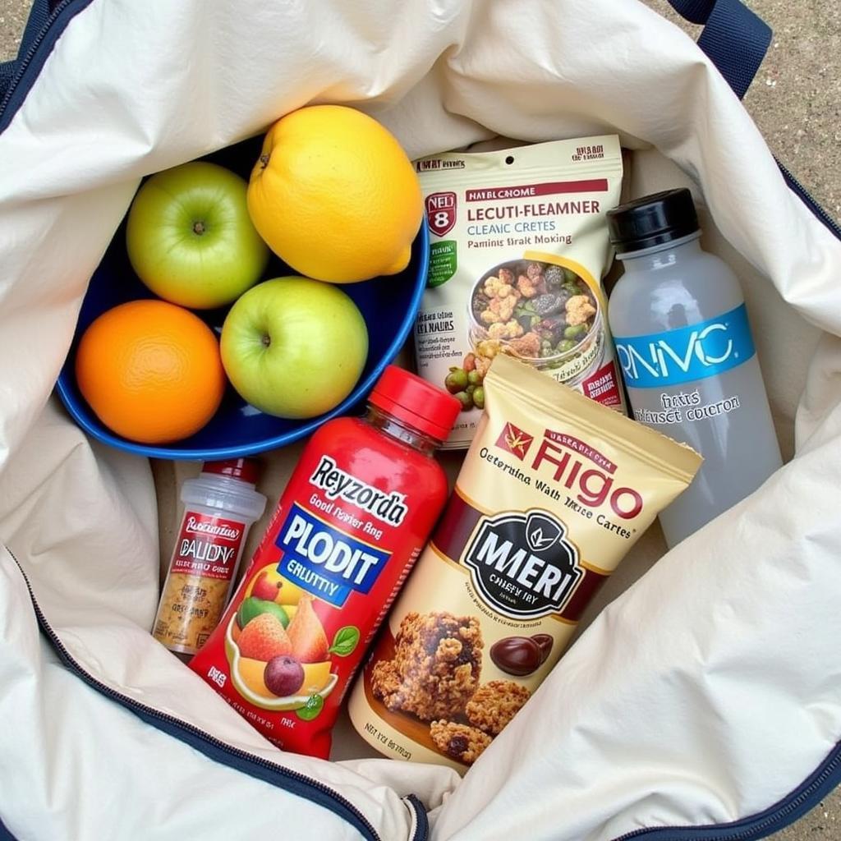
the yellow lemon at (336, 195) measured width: 3.1 in
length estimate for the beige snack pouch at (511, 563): 8.1 in
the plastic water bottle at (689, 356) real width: 2.7 in
